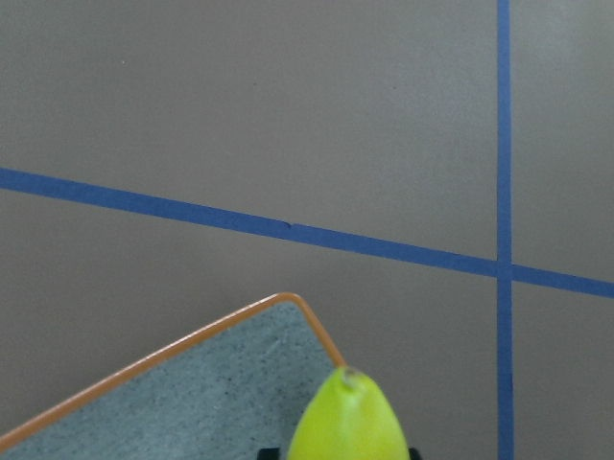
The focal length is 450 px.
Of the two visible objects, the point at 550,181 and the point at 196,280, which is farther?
the point at 550,181

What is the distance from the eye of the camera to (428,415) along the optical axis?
0.236 metres

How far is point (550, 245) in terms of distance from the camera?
28.2cm

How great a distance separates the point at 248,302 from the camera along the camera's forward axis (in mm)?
226

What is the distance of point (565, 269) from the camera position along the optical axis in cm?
28.1

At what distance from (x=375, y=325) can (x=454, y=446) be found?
0.076m

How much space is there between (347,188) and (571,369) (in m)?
0.172

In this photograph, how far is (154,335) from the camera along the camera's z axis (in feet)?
0.693

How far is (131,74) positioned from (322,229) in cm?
13.3

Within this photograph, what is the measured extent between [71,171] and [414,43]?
222 mm

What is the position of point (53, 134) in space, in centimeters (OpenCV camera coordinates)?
(-12.6, -4.8, 22.1)

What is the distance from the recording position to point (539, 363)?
260 millimetres

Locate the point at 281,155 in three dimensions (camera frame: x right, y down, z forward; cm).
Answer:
(-1.4, -4.3, 25.0)

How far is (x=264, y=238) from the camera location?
0.775ft

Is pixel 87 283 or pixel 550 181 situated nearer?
pixel 87 283

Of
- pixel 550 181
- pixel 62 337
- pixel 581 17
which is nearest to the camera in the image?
pixel 62 337

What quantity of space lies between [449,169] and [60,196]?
21.7 cm

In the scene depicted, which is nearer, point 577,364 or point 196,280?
point 196,280

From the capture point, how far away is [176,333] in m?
0.214

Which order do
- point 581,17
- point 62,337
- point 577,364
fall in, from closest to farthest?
point 62,337 < point 577,364 < point 581,17

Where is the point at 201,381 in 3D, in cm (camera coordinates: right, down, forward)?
(-4.7, 6.7, 19.8)

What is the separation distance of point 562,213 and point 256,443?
0.237m

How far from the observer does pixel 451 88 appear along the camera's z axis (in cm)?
29.1
